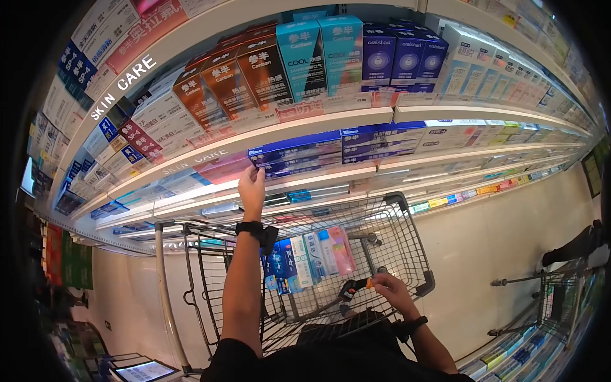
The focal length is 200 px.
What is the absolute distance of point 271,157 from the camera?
47.3 cm

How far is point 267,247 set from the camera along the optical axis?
439 millimetres

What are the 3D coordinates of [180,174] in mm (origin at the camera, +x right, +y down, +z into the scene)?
(-412, -56, 555)

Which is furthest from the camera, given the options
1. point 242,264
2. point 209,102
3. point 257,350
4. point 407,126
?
point 407,126

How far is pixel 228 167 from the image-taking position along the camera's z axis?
56.1 cm

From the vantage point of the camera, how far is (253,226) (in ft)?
1.371

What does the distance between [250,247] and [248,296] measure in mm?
99

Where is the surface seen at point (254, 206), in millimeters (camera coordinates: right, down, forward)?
(-113, 33, 425)

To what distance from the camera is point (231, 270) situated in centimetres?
34.7

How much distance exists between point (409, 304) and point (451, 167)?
616 mm

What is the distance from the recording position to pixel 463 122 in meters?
0.399

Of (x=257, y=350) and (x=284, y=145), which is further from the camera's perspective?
(x=284, y=145)

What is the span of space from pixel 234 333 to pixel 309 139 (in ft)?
1.336

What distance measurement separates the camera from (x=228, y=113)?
12.80 inches

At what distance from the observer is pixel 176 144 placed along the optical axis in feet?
1.147

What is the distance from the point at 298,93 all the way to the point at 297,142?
0.138m

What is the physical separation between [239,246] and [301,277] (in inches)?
16.97

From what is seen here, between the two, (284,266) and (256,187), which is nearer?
(256,187)

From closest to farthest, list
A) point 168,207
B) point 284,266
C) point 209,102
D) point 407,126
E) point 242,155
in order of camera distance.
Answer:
1. point 209,102
2. point 407,126
3. point 242,155
4. point 168,207
5. point 284,266

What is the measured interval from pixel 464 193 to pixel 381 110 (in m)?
1.219

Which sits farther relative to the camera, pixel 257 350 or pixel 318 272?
pixel 318 272

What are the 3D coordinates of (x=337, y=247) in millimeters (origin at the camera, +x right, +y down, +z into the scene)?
(125, 221, 740)

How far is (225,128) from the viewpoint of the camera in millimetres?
354
